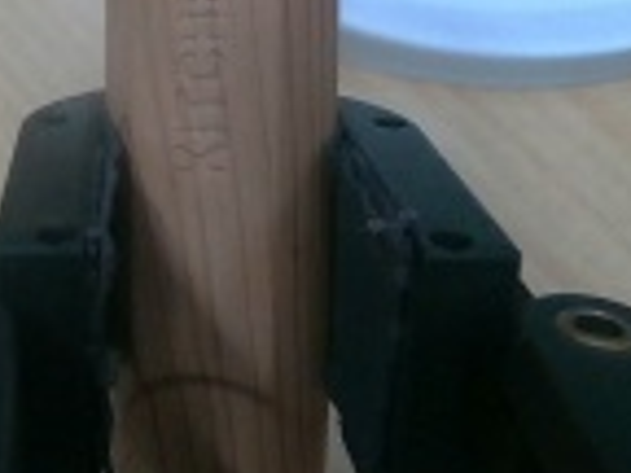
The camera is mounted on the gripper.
* **viewer distance to the point at [50, 457]:** 3 inches
* **the point at [72, 190] depth from viewpoint:** 3 inches
* **viewer distance to the point at [76, 81]:** 8 inches
